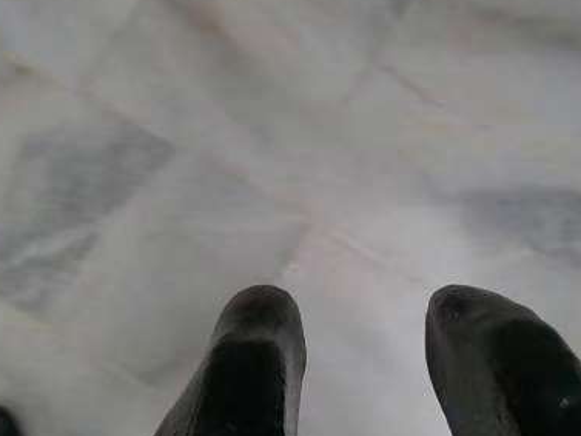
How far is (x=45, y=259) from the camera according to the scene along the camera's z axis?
2.260ft

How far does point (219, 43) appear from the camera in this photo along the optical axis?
72.7 centimetres

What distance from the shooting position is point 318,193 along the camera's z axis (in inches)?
26.66

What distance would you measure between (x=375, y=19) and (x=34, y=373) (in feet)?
1.777

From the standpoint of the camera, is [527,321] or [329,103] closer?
[527,321]

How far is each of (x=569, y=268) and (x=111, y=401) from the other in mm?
501

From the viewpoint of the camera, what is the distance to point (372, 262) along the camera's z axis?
2.155 ft

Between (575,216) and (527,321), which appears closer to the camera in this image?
(527,321)

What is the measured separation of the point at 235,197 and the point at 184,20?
224 millimetres

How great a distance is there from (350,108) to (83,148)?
12.00 inches

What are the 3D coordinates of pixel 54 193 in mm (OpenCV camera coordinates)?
(-266, -26, 706)

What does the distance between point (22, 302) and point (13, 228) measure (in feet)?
0.280

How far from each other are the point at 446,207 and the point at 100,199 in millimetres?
379

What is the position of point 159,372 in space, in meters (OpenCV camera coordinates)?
(-0.139, 0.165, 0.651)

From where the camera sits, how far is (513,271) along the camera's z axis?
2.107 feet

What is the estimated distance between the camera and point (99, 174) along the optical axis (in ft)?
2.317

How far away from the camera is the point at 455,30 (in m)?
0.706

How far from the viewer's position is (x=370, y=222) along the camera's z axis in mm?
665

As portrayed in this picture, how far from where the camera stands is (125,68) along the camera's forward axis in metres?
0.738

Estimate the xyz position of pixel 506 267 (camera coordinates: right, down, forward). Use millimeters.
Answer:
(226, 53, 644)

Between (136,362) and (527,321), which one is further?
(136,362)
